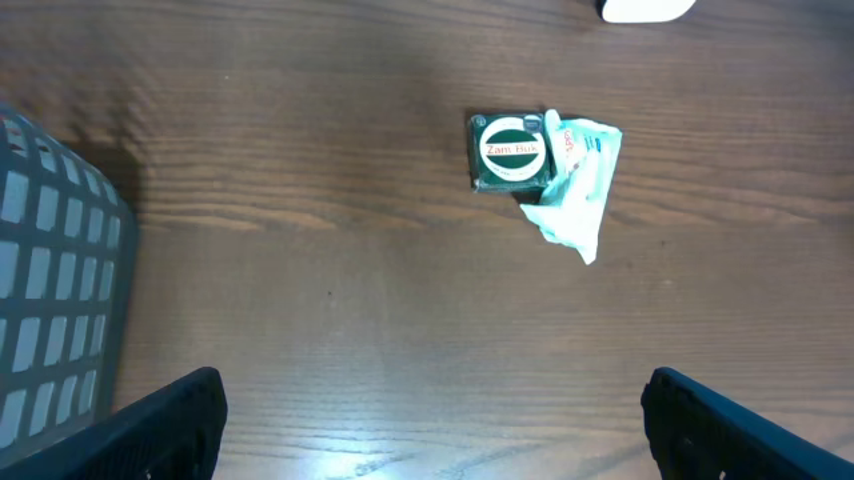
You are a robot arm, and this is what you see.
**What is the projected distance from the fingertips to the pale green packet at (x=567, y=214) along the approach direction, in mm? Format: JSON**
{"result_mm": 250}

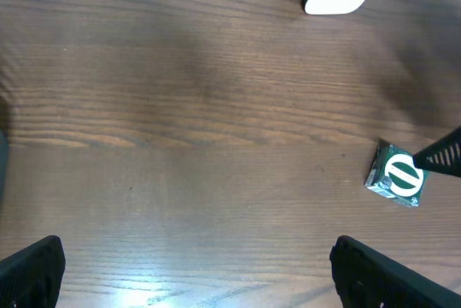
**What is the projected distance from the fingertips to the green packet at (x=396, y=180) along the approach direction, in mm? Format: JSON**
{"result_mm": 243}

